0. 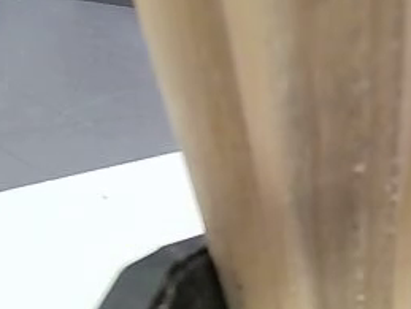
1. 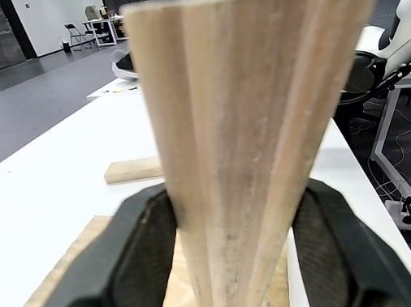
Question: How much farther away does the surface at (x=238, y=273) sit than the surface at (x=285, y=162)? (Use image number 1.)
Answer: 3.1 centimeters

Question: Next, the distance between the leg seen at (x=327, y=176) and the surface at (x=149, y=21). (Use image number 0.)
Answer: 3.2 centimeters

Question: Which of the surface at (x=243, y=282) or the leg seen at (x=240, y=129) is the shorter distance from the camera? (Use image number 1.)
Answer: The leg seen at (x=240, y=129)

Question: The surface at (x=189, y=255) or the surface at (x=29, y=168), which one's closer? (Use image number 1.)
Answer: The surface at (x=189, y=255)

